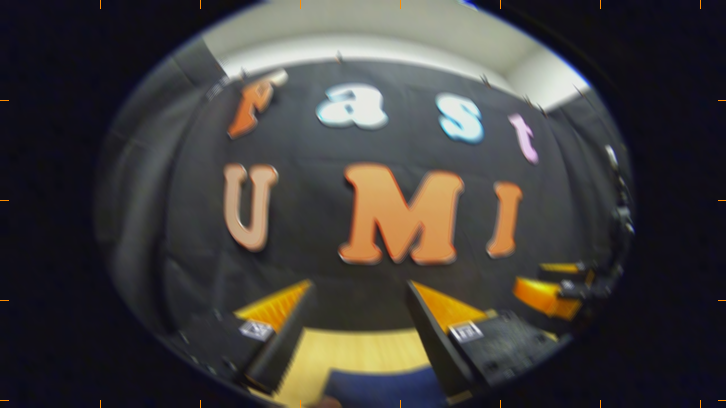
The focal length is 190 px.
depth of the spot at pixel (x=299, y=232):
20.7 inches.
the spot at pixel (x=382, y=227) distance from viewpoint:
20.8 inches.
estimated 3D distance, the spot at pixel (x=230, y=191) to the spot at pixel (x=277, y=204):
8.5 inches.
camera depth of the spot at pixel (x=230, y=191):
20.6 inches.
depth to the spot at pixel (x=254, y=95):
20.9 inches.
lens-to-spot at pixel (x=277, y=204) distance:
20.5 inches.
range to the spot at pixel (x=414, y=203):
20.8 inches.
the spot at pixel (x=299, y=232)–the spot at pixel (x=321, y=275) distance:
6.9 inches.
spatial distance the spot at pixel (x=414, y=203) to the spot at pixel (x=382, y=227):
5.0 inches.
